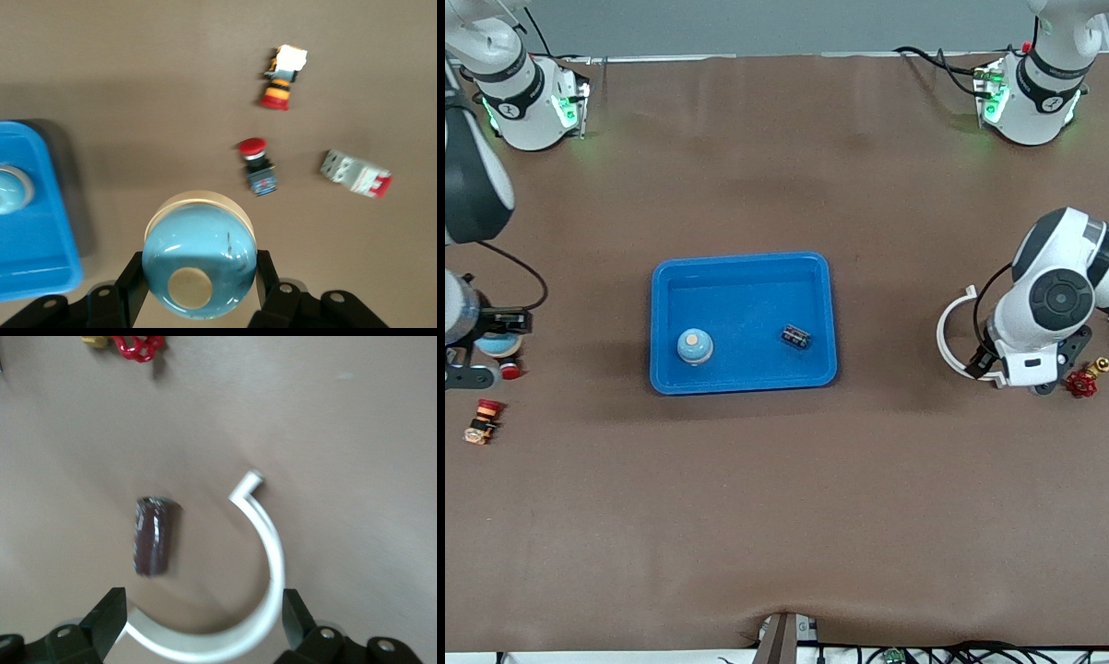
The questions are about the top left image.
**Question:** What is the Euclidean distance between the surface at 410,167 and the surface at 158,78?
**Answer:** 41.9 cm.

**Question:** Quick check: how far is the pale blue domed bell @ 199,261 from the surface at 99,178?
**Answer:** 30.9 cm.

**Question:** How far does the camera sit from the surface at 73,66?
**Answer:** 32.5 cm.

**Question:** i need the depth for the pale blue domed bell @ 199,261
**Answer:** 11.6 cm.

